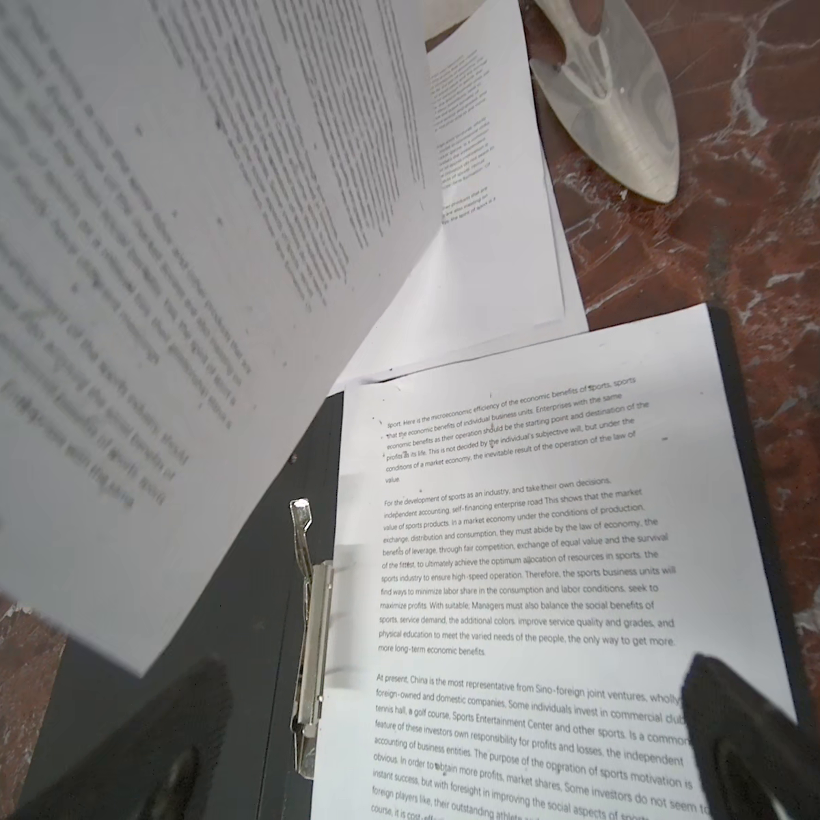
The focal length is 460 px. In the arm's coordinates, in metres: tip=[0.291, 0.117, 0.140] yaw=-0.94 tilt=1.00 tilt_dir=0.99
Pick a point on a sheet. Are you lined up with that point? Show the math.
Sheet: at (547, 548)
Spot straight below the gripper: (589, 660)
Offset right in the picture ≈ -0.013 m
Offset up in the picture ≈ 0.044 m
Picture right, in the arm's axes = (cos(yaw), sin(yaw)) = (cos(-0.94), sin(-0.94)) = (0.590, -0.808)
Picture up, in the arm's axes = (-sin(yaw), cos(yaw)) = (0.808, 0.590)
Move = offset right × picture right + offset up × picture up = -0.013 × (0.590, -0.808) + 0.044 × (0.808, 0.590) = (0.028, 0.036) m
Goal = tip + move = (0.291, 0.117) + (0.028, 0.036) = (0.319, 0.153) m
Distance to move = √(0.028² + 0.036²) = 0.046 m
Lined up (within 0.02 m)? 0.046 ≥ 0.02, so no
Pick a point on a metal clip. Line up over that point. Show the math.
Metal clip: at (315, 573)
Spot straight below the gripper: (589, 660)
Offset right in the picture ≈ -0.134 m
Offset up in the picture ≈ 0.039 m
Picture right, in the arm's axes = (cos(yaw), sin(yaw)) = (cos(-0.94), sin(-0.94)) = (0.590, -0.808)
Picture up, in the arm's axes = (-sin(yaw), cos(yaw)) = (0.808, 0.590)
Move = offset right × picture right + offset up × picture up = -0.134 × (0.590, -0.808) + 0.039 × (0.808, 0.590) = (-0.048, 0.131) m
Goal = tip + move = (0.291, 0.117) + (-0.048, 0.131) = (0.243, 0.248) m
Distance to move = √((-0.048)² + 0.131²) = 0.140 m
Lined up before the move (within 0.02 m)? 0.140 ≥ 0.02, so no
